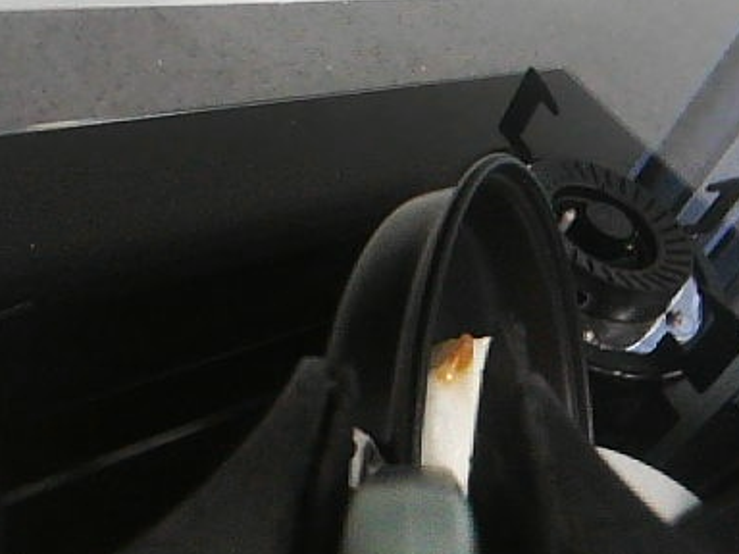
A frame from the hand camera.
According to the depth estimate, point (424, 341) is 0.148 metres from the camera.
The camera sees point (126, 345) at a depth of 0.416 metres.
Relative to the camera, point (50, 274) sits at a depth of 0.431 metres.
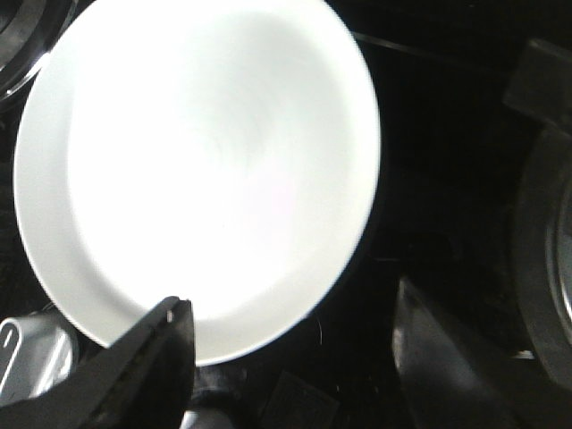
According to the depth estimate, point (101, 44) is 0.236 metres from the camera.
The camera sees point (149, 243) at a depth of 0.228 metres.
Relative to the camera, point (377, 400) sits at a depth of 0.189 metres.
